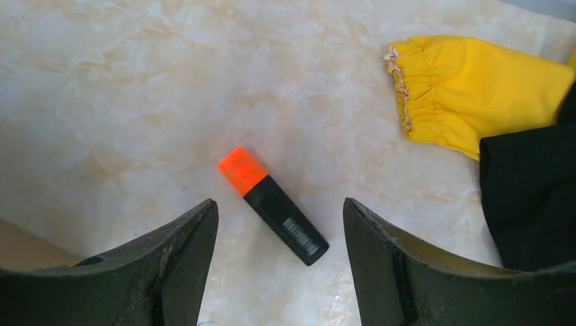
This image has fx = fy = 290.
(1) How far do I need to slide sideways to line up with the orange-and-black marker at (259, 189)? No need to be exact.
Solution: 2 cm left
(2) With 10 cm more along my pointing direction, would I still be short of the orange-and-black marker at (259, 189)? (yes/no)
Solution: no
